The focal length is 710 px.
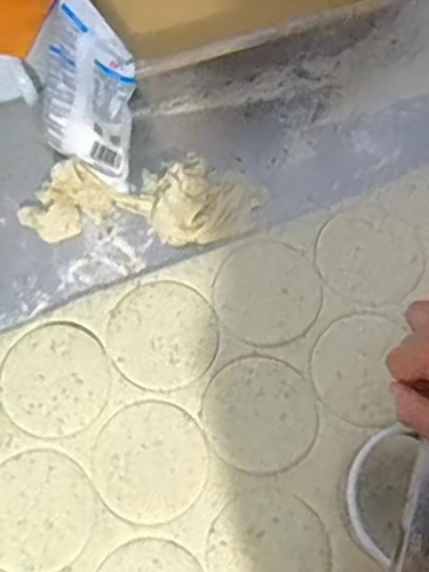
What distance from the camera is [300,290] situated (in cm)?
65.7

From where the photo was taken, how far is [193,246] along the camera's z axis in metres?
0.67

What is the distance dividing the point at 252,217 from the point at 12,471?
1.029 ft

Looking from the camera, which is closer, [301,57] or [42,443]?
[42,443]

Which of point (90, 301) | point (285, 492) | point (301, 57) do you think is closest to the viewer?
point (285, 492)

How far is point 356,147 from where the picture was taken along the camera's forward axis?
0.71m

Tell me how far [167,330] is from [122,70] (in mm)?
234

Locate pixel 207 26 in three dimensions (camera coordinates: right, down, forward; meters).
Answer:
(-0.008, -0.282, 0.754)

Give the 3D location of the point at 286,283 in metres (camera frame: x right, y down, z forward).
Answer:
(0.067, -0.003, 0.658)

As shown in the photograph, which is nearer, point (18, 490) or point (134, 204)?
point (18, 490)

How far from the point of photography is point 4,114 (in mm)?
690

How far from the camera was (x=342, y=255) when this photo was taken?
66.3 cm

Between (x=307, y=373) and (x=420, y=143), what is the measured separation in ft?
0.88

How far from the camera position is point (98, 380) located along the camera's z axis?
63.4 cm

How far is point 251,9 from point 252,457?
0.60 metres

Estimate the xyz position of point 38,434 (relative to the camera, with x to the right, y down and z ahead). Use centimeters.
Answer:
(-15.2, 12.7, 62.0)

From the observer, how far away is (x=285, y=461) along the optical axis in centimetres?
60.6

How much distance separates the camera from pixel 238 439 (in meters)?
0.61

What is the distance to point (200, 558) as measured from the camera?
0.59 m

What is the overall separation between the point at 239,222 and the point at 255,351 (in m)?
0.13

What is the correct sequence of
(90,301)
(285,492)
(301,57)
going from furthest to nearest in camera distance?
(301,57) > (90,301) > (285,492)

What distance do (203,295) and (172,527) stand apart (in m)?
0.20
